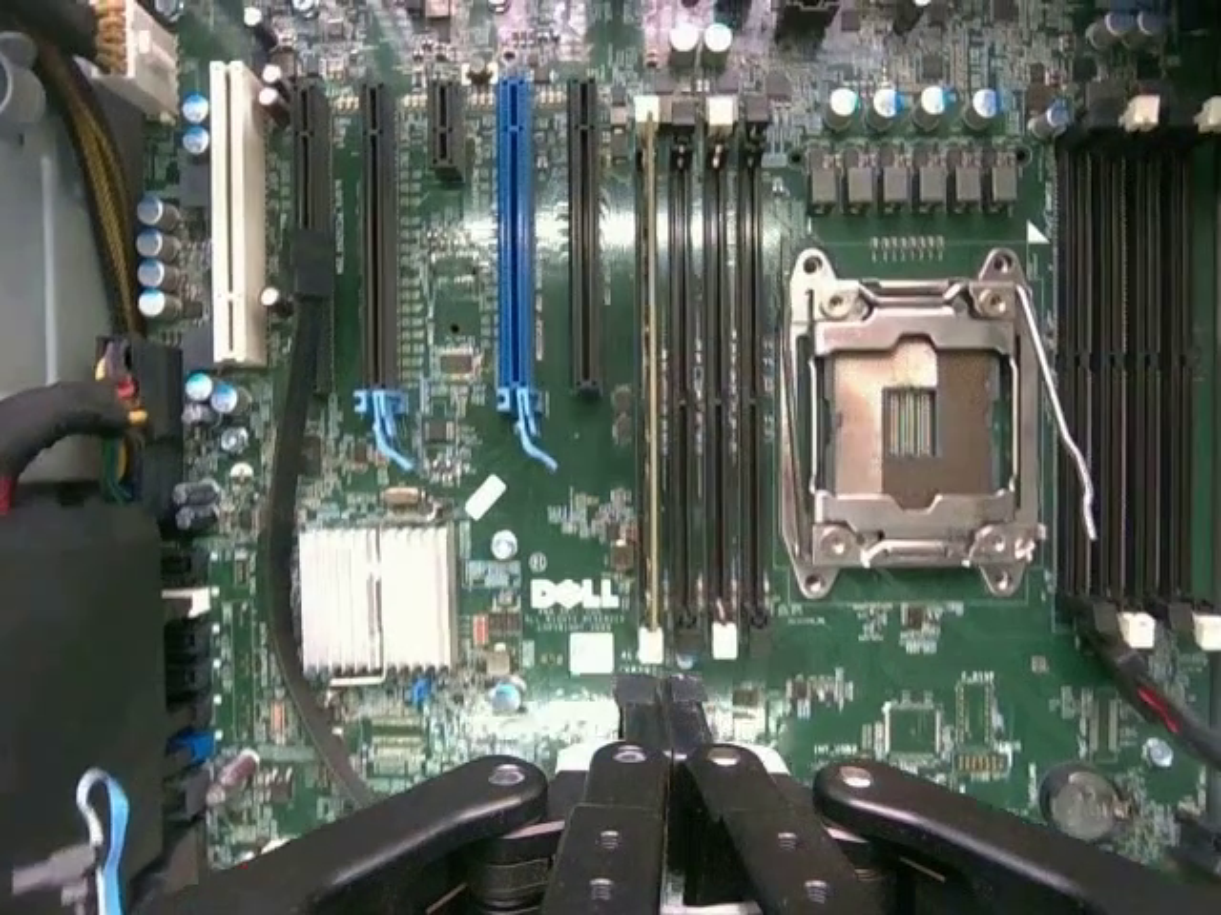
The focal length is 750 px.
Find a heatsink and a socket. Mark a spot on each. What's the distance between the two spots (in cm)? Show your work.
Heatsink: pixel (376, 593), depth ≈ 21.9 cm
Socket: pixel (918, 418), depth ≈ 22.0 cm
Difference in the image plane ≈ 16.7 cm
Depth difference = 22.0 - 21.9 = 0.1 cm
Distance = √(difference in the image plane² + depth difference²) = √(16.7² + 0.1²) = 16.7 cm
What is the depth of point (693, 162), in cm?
21.9
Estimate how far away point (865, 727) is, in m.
0.225
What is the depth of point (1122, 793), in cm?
22.1
